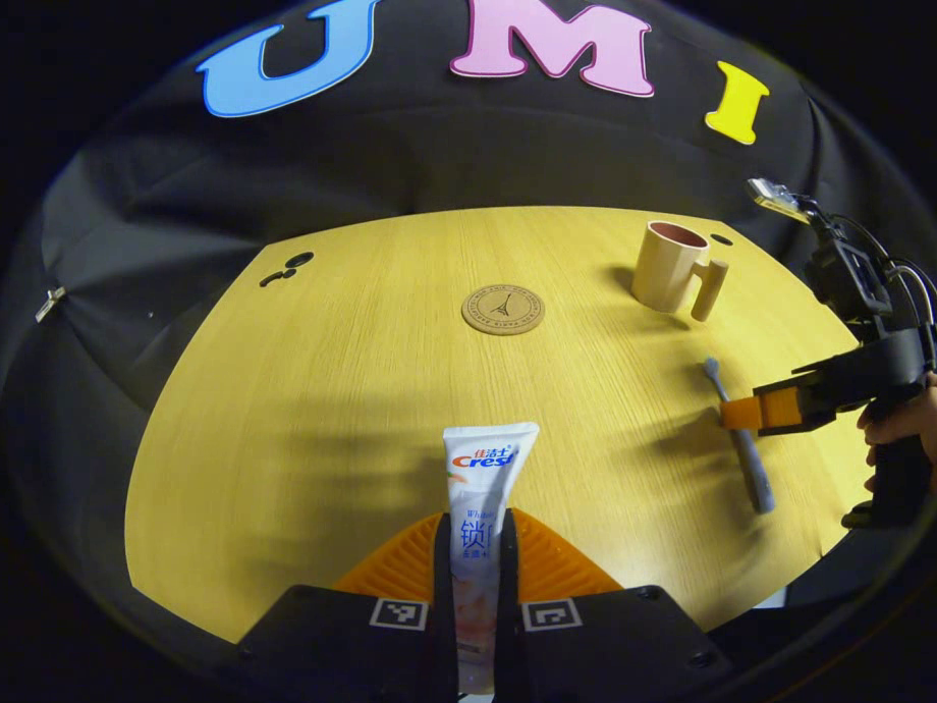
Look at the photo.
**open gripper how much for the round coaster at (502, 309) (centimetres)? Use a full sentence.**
In reality, the round coaster at (502, 309) is 9 cm wide.

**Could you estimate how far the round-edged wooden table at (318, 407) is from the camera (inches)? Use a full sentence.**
The round-edged wooden table at (318, 407) has a depth from the camera of 11 in.

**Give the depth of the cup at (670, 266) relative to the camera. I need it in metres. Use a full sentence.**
The camera is separated from the cup at (670, 266) by 0.29 m.

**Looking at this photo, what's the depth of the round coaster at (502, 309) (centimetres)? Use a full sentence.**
Looking through the camera, the round coaster at (502, 309) is about 35 cm away.

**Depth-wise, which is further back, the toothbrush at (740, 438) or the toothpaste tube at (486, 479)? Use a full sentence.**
Between the toothbrush at (740, 438) and the toothpaste tube at (486, 479), the one lying at greater depth is the toothbrush.

